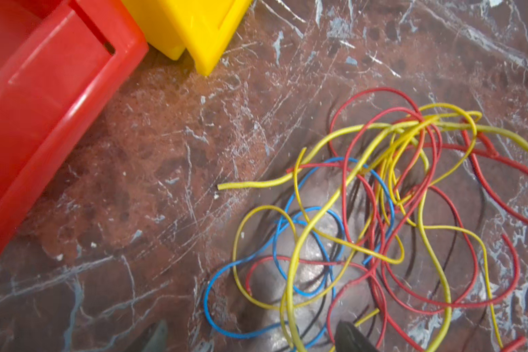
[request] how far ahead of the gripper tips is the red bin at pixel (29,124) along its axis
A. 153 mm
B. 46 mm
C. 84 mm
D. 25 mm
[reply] D
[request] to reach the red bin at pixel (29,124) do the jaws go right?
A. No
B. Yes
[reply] A
